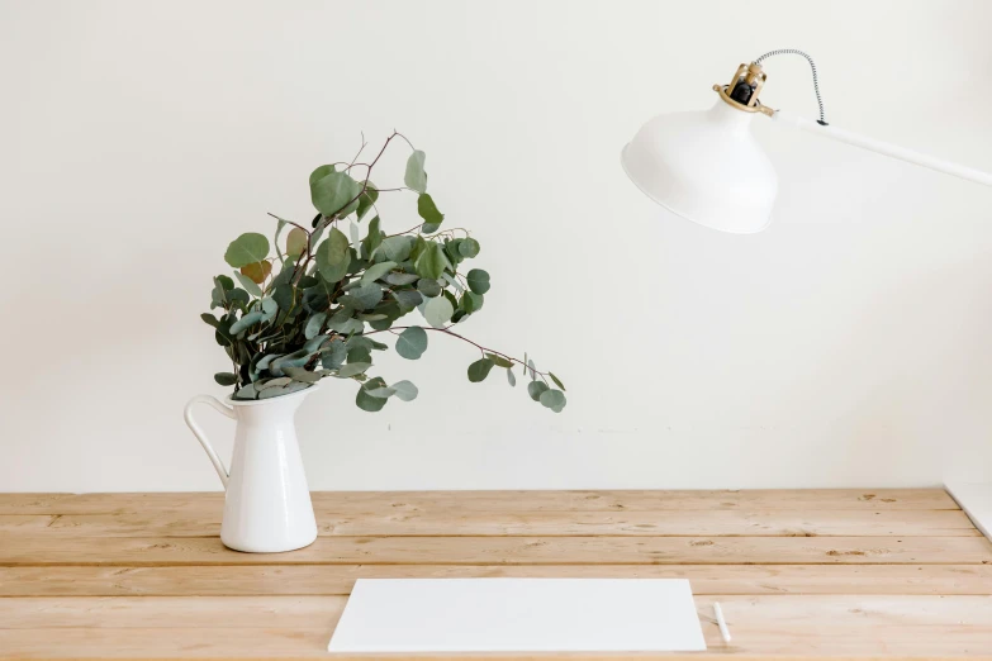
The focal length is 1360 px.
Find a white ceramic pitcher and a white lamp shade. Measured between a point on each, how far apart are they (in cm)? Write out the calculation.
White ceramic pitcher: at (261, 475), depth ≈ 196.8 cm
White lamp shade: at (705, 169), depth ≈ 159.7 cm
Offset in the image plane ≈ 70.7 cm
Depth offset = 196.8 - 159.7 = 37.1 cm
Distance = √(offset in the image plane² + depth offset²) = √(70.7² + 37.1²) = 79.8 cm
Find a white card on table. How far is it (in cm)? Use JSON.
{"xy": [520, 614], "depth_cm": 176.2}
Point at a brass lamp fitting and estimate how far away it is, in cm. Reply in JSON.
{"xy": [745, 89], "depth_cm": 160.8}
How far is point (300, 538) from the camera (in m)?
1.987
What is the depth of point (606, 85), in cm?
217.5
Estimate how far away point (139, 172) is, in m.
2.228
